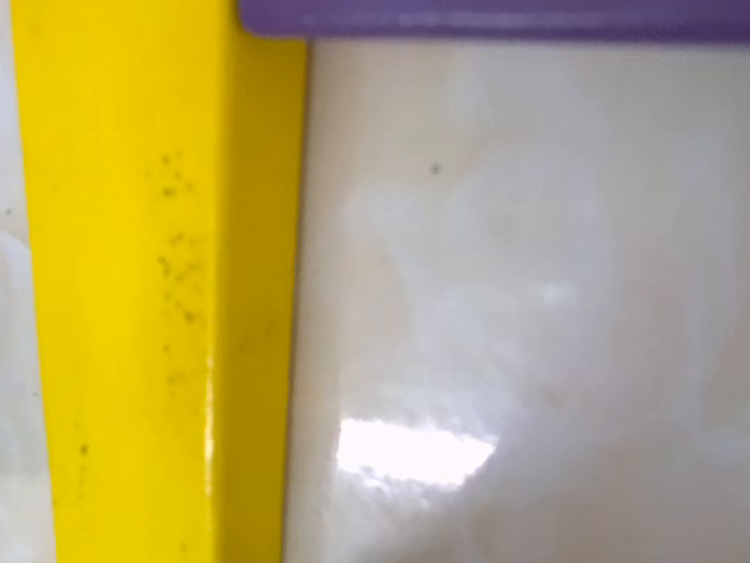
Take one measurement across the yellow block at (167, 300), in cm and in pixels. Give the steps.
Real size ≈ 3.0 cm
Endpoints: (36, 311), (292, 291)
Size in pixels = √((292 - 36)² + (311 - 291)²) = 257 px
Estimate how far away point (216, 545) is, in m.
0.082
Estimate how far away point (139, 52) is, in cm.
6.7
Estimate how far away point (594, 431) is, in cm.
7.2
